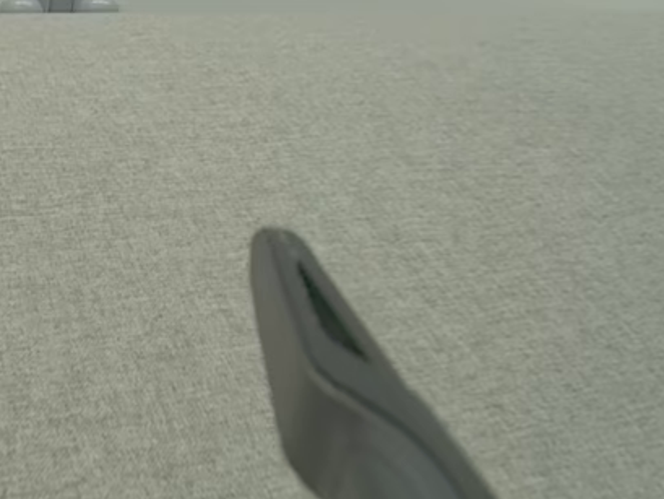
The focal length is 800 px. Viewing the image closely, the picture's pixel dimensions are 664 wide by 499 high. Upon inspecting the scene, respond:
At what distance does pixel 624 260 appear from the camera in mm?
295

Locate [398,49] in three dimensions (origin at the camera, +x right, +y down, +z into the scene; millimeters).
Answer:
(30, -94, 394)

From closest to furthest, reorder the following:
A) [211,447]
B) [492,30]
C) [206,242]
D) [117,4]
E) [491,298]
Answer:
[211,447], [206,242], [491,298], [492,30], [117,4]

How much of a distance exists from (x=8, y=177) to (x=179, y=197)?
54 millimetres

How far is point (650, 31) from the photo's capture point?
0.514 m

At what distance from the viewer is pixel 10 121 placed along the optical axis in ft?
0.836

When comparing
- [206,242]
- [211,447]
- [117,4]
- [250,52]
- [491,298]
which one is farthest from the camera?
[117,4]

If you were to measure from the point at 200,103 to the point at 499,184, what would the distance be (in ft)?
0.356

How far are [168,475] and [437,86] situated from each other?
0.778ft

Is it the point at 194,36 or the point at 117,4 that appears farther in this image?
the point at 117,4

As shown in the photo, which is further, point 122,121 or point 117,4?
point 117,4

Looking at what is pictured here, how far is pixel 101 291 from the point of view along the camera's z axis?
207 mm

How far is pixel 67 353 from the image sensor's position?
188 millimetres

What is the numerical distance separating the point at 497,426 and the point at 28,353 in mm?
118

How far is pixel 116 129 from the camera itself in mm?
270

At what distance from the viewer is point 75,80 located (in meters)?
0.291

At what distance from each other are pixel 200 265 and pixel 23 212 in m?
0.054

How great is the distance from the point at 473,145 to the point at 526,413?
0.424ft

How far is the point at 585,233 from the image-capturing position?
0.302 metres

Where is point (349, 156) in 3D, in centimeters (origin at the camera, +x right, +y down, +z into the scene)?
(0.6, -3.3, 29.5)

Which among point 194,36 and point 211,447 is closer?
point 211,447

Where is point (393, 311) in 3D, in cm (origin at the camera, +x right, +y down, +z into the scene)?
(1.6, 1.7, 24.0)

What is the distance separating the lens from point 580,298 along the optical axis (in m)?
0.272
